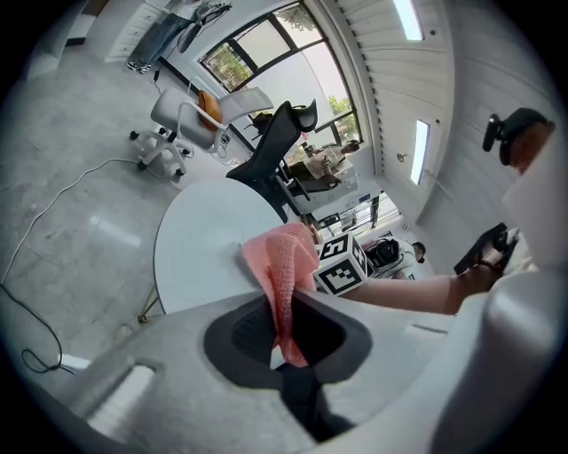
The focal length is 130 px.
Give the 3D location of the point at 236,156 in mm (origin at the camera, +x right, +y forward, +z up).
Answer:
(-777, 2017, 1112)

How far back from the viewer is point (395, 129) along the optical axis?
1.941m

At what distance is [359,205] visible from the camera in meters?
4.051

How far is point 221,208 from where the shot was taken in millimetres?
286

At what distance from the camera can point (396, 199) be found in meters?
3.055

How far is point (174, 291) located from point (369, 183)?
4.692 m

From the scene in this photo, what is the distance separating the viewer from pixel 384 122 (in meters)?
2.115

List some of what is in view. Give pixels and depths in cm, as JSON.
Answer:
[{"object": "cloth", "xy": [282, 258], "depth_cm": 9.5}]

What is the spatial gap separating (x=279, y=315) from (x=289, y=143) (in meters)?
1.130

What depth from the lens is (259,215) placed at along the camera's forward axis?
0.424 m

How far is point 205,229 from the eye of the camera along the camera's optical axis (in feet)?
0.749

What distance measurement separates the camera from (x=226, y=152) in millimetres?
1783

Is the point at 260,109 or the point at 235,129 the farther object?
the point at 235,129

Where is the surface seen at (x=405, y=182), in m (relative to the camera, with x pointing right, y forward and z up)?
(3.011, 2.579, 1.031)

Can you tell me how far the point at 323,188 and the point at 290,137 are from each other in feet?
2.154

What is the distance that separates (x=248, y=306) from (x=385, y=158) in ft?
14.411

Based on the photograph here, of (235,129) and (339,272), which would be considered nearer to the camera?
(339,272)

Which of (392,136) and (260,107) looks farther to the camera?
(392,136)
